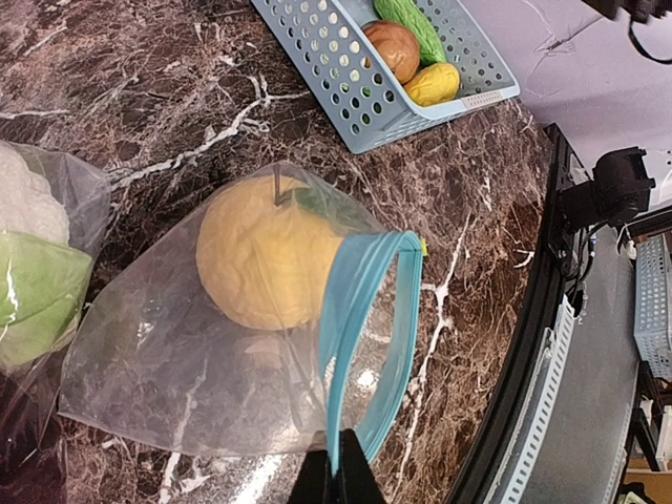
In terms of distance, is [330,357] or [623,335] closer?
[330,357]

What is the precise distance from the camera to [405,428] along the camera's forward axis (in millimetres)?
253

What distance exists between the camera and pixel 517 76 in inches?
21.15

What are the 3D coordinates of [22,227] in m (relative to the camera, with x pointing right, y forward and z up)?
(-0.110, 0.097, 0.009)

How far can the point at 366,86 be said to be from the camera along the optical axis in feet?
0.776

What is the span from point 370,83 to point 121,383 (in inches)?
9.53

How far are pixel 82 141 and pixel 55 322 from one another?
5.52 inches

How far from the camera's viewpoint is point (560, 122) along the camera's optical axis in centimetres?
55.8

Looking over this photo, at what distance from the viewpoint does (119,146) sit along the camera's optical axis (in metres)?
0.202

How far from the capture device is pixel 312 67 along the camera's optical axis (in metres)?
0.266

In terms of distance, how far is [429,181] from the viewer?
329 millimetres

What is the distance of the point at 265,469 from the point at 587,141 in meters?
0.741

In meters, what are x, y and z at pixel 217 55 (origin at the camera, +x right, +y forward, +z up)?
(-0.088, 0.253, 0.161)

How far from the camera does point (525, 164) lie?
1.447ft

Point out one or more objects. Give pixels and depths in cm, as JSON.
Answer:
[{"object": "bag", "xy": [210, 389], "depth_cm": 17.9}]

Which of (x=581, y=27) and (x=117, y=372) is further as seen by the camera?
(x=581, y=27)

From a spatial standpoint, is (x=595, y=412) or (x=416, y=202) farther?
(x=595, y=412)

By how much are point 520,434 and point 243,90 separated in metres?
0.424
